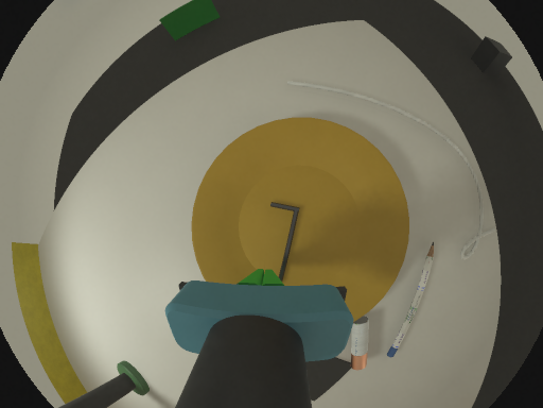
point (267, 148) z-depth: 18.4 cm.
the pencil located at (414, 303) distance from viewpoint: 13.5 cm.
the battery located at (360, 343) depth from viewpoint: 13.2 cm.
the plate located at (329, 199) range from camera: 17.4 cm.
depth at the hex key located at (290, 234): 17.3 cm.
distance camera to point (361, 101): 18.4 cm.
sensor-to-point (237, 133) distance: 21.0 cm.
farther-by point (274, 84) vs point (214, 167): 2.8 cm.
